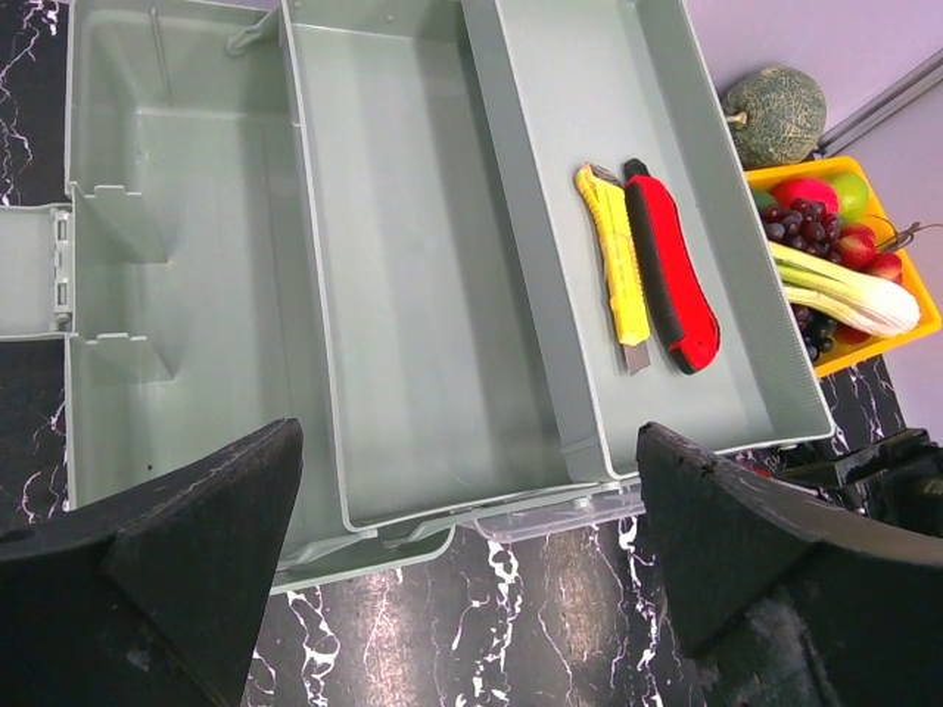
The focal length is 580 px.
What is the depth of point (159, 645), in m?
0.082
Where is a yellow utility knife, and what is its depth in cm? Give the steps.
Location: (600, 187)
Edges: (594, 164), (647, 364)
Apparent size = √((647 − 594)² + (364 − 164)²) = 207 px
True size ≈ 14.0 cm
Depth = focal length × true size / apparent size = 580 × 14.0 / 207 = 39.2 cm
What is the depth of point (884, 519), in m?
0.463
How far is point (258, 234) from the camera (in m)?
0.500
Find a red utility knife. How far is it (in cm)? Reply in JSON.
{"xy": [682, 315], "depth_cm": 36.1}
